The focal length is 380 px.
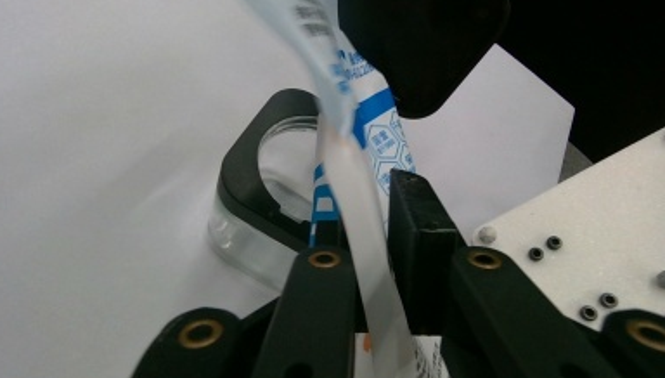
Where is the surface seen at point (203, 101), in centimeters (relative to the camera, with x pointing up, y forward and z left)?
(6.1, 26.5, 9.0)

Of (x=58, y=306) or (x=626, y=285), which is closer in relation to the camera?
(x=626, y=285)

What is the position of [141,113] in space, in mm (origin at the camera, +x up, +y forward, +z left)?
(48, 244, 123)

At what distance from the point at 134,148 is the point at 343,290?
21.3 cm

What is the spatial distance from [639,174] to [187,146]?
9.15 inches

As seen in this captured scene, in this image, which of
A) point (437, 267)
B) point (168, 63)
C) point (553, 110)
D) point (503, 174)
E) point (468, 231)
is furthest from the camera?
point (553, 110)

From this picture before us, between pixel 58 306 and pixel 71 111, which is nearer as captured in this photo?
pixel 58 306

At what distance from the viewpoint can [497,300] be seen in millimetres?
59

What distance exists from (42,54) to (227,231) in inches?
6.32

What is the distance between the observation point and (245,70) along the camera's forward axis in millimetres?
291

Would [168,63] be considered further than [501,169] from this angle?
No

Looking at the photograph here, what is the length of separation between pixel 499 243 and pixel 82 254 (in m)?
0.200

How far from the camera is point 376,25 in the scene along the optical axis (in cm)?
17.4

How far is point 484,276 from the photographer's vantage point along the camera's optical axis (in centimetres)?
6.5

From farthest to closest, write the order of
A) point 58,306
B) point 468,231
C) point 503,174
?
point 503,174 > point 468,231 > point 58,306

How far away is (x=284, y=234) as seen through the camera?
0.158 meters

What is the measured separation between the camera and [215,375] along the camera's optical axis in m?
0.050

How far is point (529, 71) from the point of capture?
451 millimetres

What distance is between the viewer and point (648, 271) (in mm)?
106

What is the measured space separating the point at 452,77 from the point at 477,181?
0.178 meters

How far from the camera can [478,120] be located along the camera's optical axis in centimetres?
37.1

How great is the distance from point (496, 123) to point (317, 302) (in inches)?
14.56

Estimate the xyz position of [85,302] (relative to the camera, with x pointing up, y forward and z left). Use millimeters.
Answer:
(-56, 187, 122)
